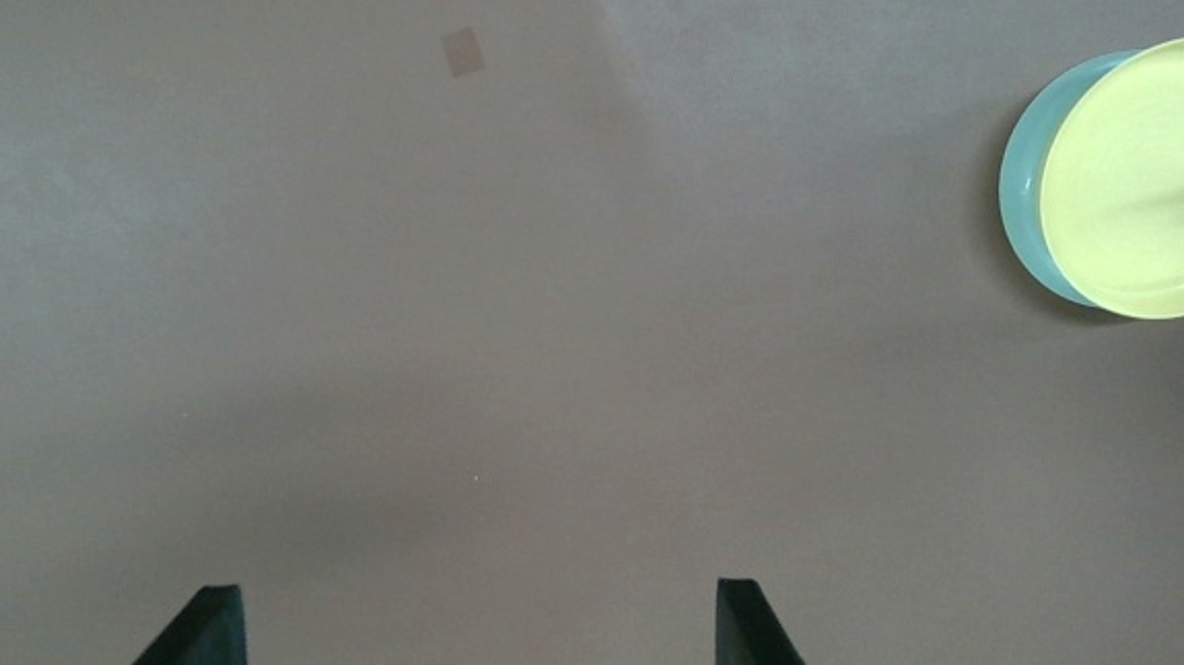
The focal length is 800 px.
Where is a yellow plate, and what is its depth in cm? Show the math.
Location: (1145, 182)
Edges: (1112, 71), (1112, 309)
Span in the image = 309 - 71 = 238 px
Physical span ≈ 16.2 cm
Depth = focal length * physical span / span in the image = 800 * 16.2 / 238 = 54.5 cm
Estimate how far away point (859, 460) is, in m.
0.588
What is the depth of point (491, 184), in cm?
56.4
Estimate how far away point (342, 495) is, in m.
0.593
